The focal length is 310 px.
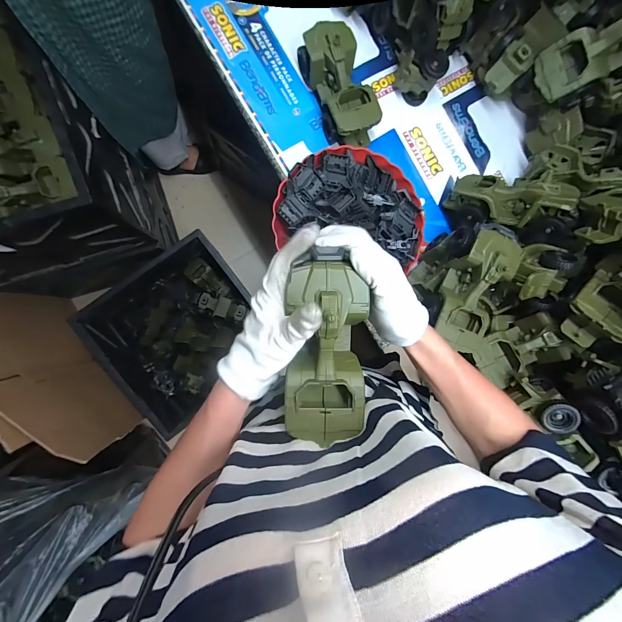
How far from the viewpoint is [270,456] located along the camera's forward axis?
28.8 centimetres

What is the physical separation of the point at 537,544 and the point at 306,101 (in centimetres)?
63.1

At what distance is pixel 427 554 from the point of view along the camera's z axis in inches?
6.58

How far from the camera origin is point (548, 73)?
48.9 cm

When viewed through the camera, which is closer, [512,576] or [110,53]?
[512,576]

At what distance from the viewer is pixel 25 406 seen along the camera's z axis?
2.299 ft

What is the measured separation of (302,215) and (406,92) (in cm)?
30.3

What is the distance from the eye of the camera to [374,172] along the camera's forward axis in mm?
531

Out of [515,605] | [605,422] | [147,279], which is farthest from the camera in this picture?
[147,279]

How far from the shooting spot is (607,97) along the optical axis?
1.588ft

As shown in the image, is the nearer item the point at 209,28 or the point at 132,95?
the point at 209,28

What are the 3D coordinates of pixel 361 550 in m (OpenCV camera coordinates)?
(0.028, 0.134, 0.176)

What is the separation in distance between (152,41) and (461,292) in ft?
2.67

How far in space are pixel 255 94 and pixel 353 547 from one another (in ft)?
2.06

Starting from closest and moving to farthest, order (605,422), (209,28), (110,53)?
(605,422)
(209,28)
(110,53)

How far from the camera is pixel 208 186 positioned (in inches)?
47.51

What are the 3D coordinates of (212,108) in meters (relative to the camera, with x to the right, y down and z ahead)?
(-0.284, -0.583, 0.902)

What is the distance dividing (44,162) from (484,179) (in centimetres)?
76.4

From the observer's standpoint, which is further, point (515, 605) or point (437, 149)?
point (437, 149)

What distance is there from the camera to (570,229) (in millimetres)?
460

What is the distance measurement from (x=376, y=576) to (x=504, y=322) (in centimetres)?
48.2

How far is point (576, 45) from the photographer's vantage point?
1.518ft

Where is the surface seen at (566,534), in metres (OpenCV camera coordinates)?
(0.155, 0.136, 0.190)
